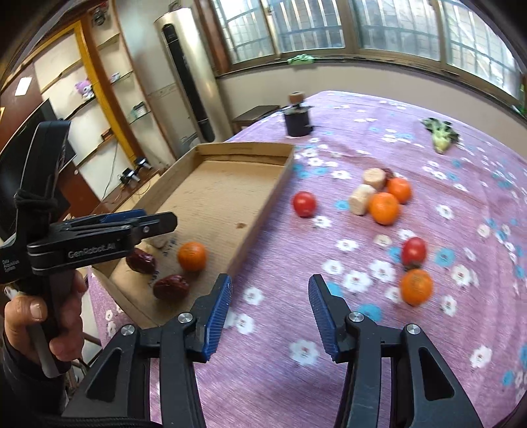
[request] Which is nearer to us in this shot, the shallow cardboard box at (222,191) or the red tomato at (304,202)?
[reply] The red tomato
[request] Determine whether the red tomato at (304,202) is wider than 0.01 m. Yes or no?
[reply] Yes
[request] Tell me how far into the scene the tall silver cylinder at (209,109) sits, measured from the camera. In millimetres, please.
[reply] Approximately 1614 mm
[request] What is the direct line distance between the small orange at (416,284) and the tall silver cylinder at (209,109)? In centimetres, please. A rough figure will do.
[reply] Approximately 199 cm
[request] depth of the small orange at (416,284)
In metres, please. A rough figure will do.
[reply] Approximately 0.13 m
